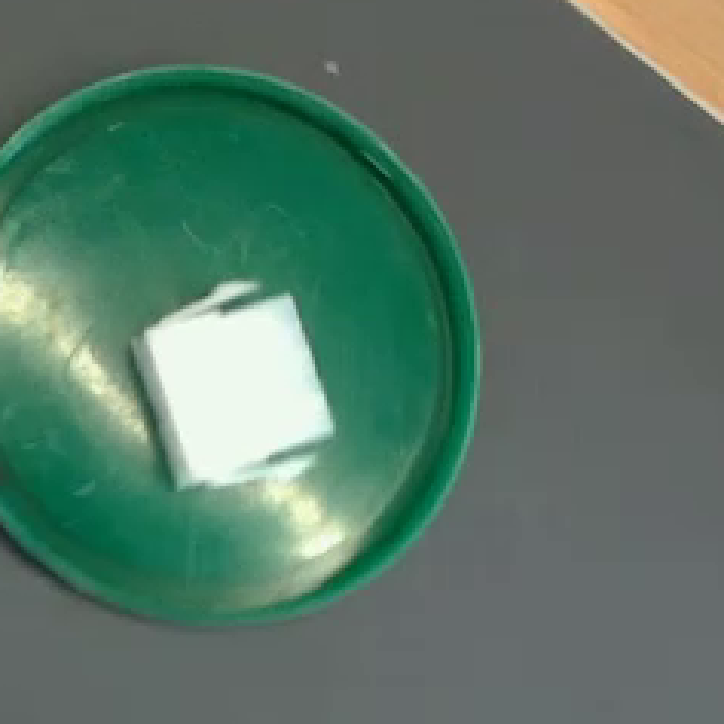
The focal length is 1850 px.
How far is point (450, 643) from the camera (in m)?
0.304
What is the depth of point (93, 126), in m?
0.291
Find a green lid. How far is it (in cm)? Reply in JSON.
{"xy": [172, 181], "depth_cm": 29.5}
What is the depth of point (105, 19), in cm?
29.6
